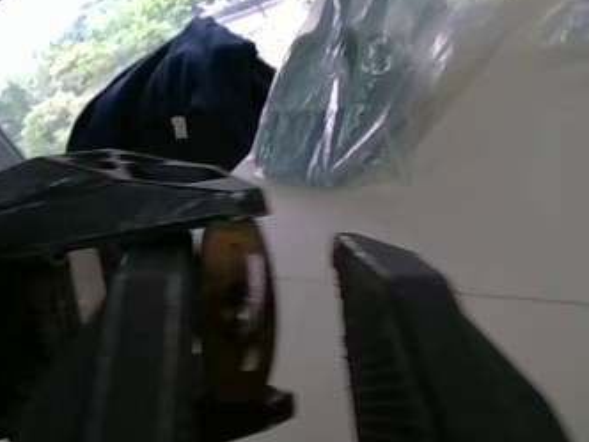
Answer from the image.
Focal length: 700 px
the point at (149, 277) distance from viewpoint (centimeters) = 7.9
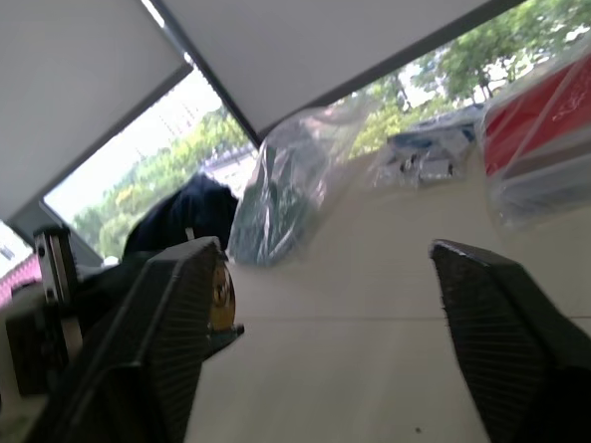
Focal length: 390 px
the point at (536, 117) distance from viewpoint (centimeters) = 35.8
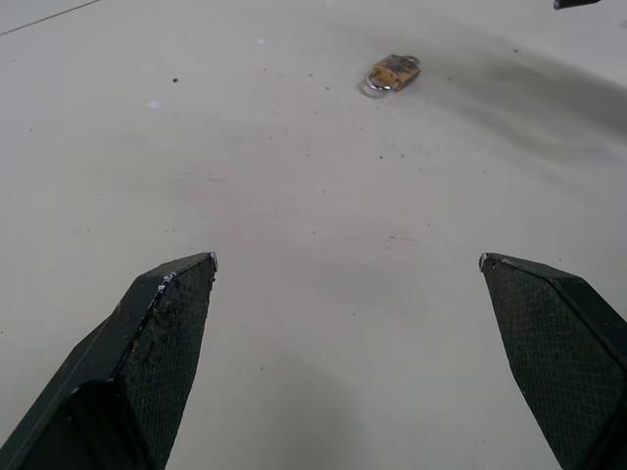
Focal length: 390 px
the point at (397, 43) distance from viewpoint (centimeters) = 27.5
